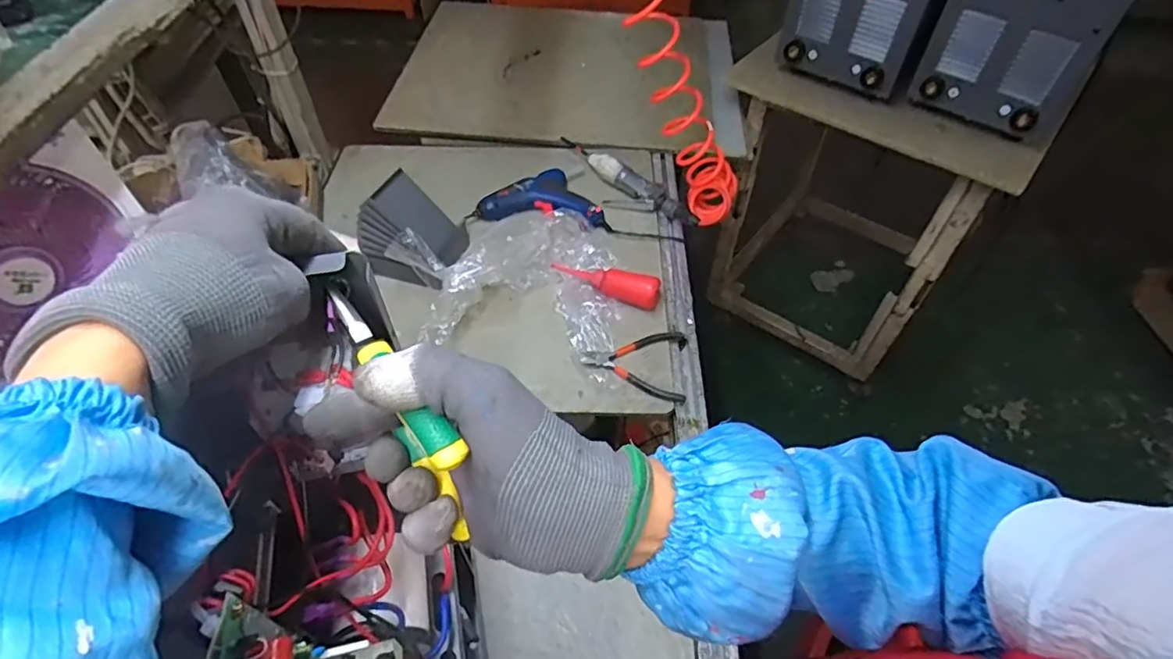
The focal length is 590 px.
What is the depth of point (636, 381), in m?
0.838
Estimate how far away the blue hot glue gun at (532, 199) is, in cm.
104.7
